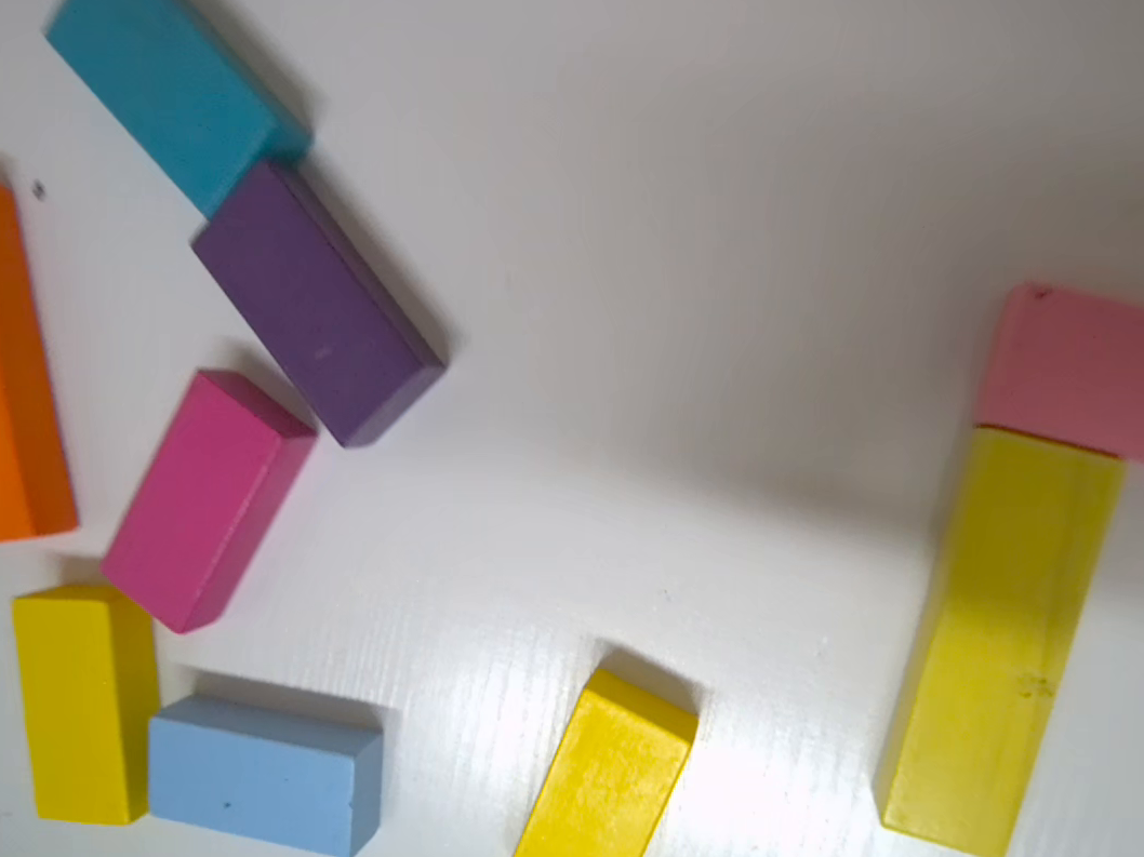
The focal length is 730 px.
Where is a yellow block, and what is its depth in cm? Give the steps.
Location: (1040, 490)
Edges: (940, 843), (1051, 443)
Size in pixels = √((1051 − 940)² + (843 − 443)²) = 415 px
True size ≈ 8.9 cm
Depth = focal length × true size / size in pixels = 730 × 8.9 / 415 = 15.7 cm
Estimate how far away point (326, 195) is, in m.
0.19
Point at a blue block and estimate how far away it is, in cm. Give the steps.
Location: (168, 80)
Edges: (121, 121), (213, 34)
Size in pixels = √((213 − 121)² + (121 − 34)²) = 127 px
True size ≈ 3.1 cm
Depth = focal length × true size / size in pixels = 730 × 3.1 / 127 = 17.8 cm
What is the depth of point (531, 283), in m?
0.18
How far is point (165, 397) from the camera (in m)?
0.20
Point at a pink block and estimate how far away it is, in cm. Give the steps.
Location: (233, 449)
Edges: (146, 609), (262, 393)
Size in pixels = √((262 − 146)² + (609 − 393)²) = 245 px
True size ≈ 6.3 cm
Depth = focal length × true size / size in pixels = 730 × 6.3 / 245 = 18.8 cm
